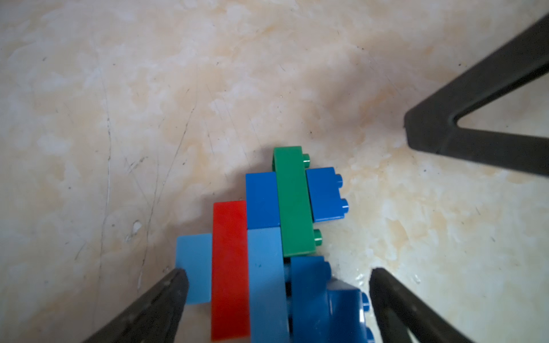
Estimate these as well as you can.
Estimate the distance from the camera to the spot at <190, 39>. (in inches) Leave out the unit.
7.5
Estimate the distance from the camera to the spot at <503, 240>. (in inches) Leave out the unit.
6.0
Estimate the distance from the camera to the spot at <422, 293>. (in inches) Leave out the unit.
5.3
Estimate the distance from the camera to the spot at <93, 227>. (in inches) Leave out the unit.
5.2
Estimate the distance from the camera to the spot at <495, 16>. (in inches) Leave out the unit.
9.6
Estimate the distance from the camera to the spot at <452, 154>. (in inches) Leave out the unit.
2.8
